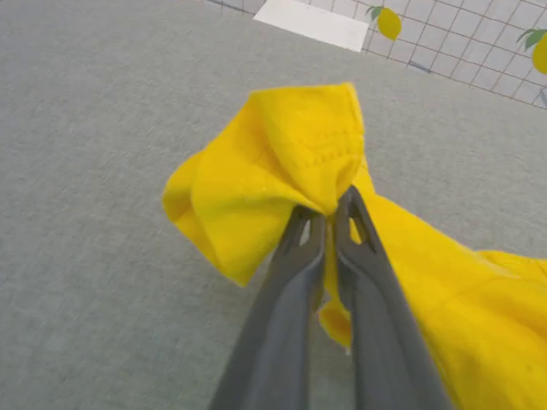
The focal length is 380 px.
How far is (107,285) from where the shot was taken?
177mm

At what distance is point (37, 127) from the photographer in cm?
23.0

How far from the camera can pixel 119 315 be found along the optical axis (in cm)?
17.1

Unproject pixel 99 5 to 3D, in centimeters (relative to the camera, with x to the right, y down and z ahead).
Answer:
(-14.9, -17.0, 32.4)

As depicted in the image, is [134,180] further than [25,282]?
Yes

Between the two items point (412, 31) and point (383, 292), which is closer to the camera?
point (383, 292)

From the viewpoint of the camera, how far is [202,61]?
11.05 inches

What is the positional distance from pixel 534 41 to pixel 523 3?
0.087 metres

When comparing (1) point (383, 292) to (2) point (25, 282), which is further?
(2) point (25, 282)

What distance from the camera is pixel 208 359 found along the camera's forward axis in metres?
0.163

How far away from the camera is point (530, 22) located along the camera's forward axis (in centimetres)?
65.4

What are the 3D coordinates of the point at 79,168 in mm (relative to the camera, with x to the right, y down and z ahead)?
(-103, -20, 213)

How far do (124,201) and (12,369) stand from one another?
8.2cm

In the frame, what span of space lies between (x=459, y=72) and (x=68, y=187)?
821 millimetres

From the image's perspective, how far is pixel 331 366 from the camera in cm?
16.4

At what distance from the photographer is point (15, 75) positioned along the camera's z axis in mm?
259
